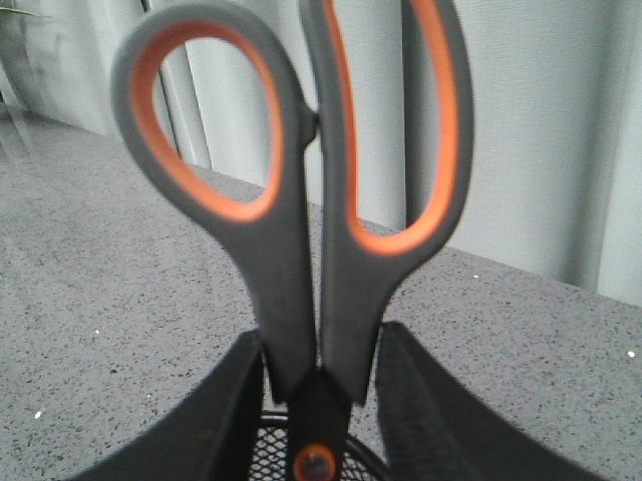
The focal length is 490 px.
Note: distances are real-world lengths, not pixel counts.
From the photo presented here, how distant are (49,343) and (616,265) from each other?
393mm

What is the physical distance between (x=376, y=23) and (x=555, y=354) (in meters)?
0.265

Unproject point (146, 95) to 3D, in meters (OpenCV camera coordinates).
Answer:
(-0.031, -0.023, 0.086)

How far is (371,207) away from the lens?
0.458m

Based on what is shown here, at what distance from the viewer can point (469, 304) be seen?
34.5 centimetres

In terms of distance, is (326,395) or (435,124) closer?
(326,395)

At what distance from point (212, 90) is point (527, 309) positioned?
0.380 m

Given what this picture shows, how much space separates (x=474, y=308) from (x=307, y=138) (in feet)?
0.928

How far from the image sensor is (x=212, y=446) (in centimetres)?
6.8

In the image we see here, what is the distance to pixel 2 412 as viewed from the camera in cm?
28.5

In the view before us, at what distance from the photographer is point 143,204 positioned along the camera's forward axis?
52.6 cm

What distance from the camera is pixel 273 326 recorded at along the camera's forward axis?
0.323 feet

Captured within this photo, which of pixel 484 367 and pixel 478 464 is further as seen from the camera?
pixel 484 367

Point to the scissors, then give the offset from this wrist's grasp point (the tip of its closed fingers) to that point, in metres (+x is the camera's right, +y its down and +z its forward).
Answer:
[302, 229], offset (-0.005, -0.032, -0.023)

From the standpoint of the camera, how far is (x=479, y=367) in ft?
0.962

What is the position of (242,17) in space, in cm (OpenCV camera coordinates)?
(-1.4, -3.5, 8.2)

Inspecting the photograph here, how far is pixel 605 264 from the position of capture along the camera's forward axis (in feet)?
1.147

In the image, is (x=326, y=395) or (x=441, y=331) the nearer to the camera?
(x=326, y=395)

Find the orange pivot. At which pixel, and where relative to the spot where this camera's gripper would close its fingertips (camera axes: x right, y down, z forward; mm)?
(316,463), offset (-3, 21, -6)
